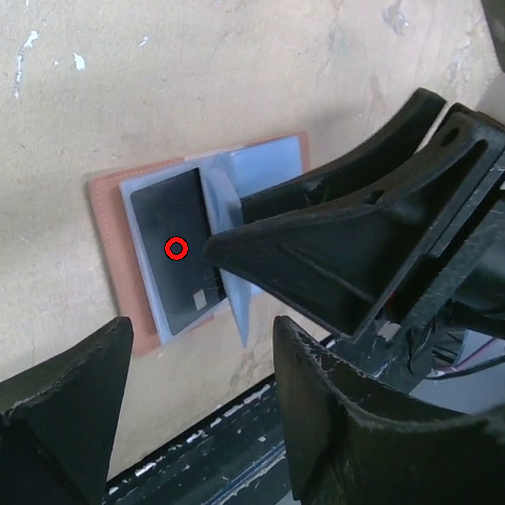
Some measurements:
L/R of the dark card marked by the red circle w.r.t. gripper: Left.
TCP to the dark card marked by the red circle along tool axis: 8.3 centimeters.
